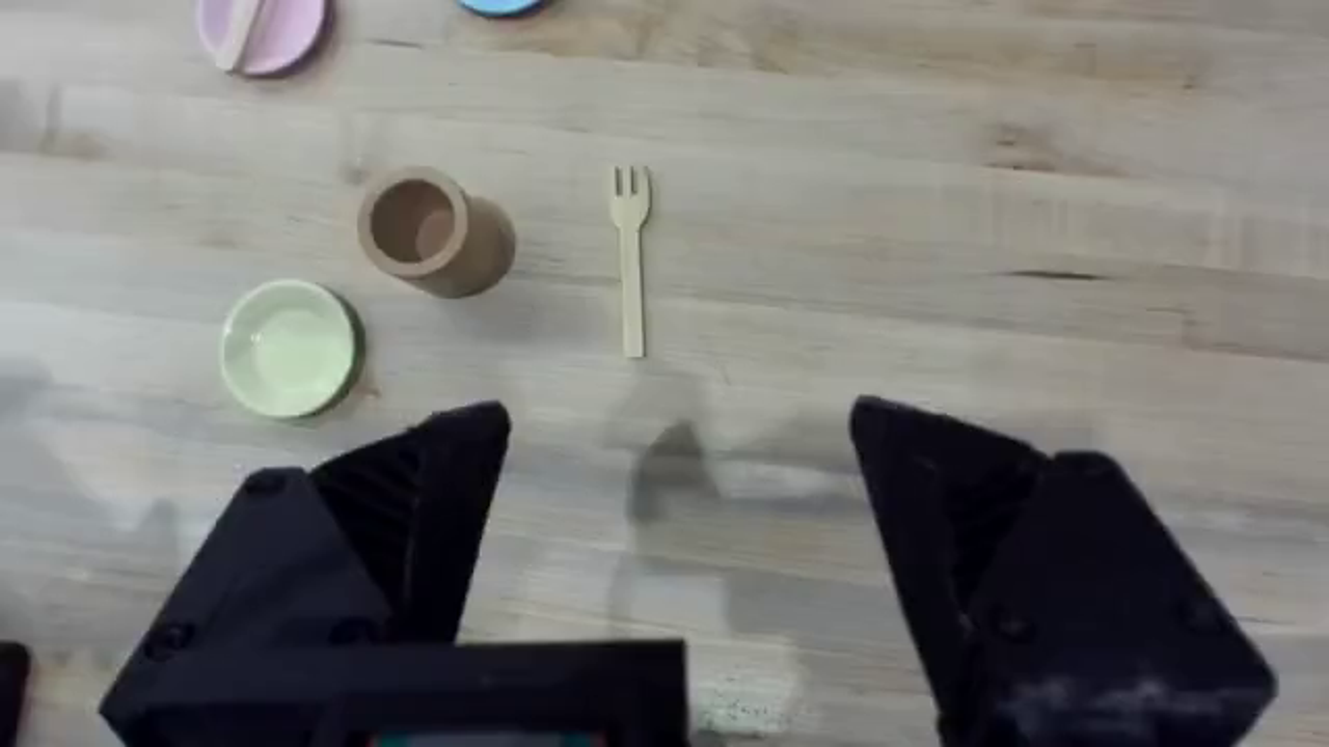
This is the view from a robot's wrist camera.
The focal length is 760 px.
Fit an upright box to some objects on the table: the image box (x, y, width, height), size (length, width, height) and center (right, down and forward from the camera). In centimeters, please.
- brown wooden cup: [357, 168, 158, 131], [6.7, 5.7, 5.6], [-12.0, -7.2, 41.3] cm

